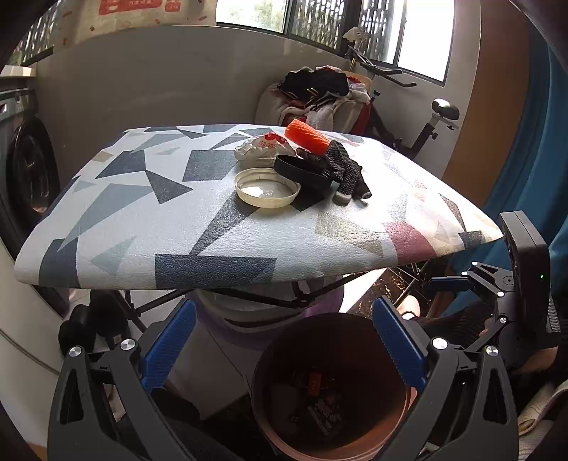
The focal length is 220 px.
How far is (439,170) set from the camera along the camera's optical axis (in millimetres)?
1185

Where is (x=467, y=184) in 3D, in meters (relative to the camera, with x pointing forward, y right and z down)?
(0.784, 0.930, -0.261)

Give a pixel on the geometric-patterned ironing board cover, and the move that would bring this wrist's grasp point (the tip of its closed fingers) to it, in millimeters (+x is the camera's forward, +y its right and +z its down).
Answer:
(142, 227), offset (81, -159, -44)

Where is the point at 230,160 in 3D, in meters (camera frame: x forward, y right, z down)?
(0.374, -0.095, -0.138)

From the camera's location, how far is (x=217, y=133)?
511mm

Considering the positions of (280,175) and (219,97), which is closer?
(280,175)

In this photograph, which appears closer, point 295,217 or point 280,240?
point 280,240

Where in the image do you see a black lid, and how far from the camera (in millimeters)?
[302, 171], 280 millimeters

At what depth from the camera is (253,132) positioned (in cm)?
54.6

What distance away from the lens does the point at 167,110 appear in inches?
36.20

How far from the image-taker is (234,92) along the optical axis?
3.593ft

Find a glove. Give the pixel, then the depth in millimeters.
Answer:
[346, 170], 340 millimeters

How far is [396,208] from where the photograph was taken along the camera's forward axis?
321 mm

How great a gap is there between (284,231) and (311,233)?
30mm

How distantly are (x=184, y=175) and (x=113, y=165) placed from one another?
0.189m

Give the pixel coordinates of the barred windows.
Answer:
[375,29]

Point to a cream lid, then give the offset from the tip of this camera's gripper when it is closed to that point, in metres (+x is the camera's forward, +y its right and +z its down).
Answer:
[267, 187], offset (0.178, -0.021, -0.105)

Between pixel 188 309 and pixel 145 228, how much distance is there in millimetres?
160

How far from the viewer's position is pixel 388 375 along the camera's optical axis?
0.976ft

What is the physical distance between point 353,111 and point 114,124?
130.3 centimetres

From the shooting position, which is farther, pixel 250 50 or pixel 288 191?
pixel 250 50

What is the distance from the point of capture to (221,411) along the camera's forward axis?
41.6cm
